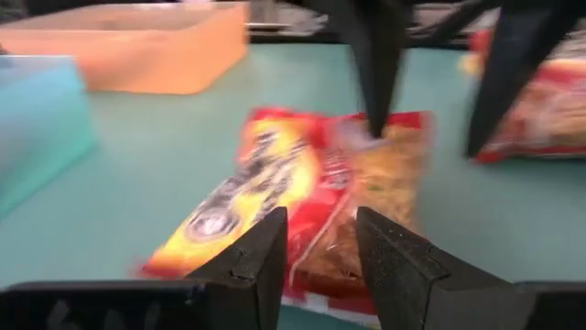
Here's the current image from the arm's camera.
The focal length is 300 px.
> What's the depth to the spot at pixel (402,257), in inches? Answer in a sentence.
In this image, the depth of the spot at pixel (402,257) is roughly 2.7 in.
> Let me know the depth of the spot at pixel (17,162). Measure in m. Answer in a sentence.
The spot at pixel (17,162) is at a depth of 0.184 m.
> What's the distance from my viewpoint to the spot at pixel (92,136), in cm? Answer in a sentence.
The range from the camera to the spot at pixel (92,136) is 23.8 cm.
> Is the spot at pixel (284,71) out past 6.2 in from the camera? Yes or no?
yes
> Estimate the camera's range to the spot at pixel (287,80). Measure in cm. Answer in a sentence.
The spot at pixel (287,80) appears at a camera distance of 33.6 cm.
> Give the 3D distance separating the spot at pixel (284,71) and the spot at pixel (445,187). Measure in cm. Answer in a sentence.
The distance separating the spot at pixel (284,71) and the spot at pixel (445,187) is roughly 24.7 cm.
